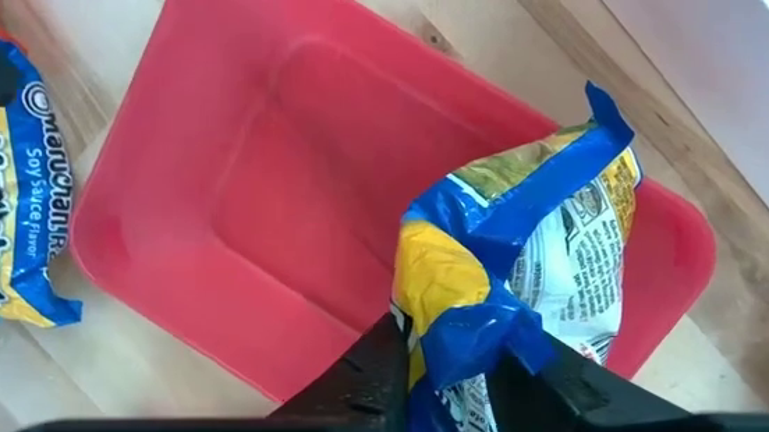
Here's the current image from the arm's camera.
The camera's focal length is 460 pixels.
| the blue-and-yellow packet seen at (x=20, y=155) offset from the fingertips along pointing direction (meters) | 0.103 |
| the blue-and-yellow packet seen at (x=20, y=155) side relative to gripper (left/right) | left |
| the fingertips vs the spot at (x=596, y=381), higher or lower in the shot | higher |
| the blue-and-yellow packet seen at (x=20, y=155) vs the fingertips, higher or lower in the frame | higher |
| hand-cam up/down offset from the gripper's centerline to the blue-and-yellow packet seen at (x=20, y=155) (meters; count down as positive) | -0.026 |
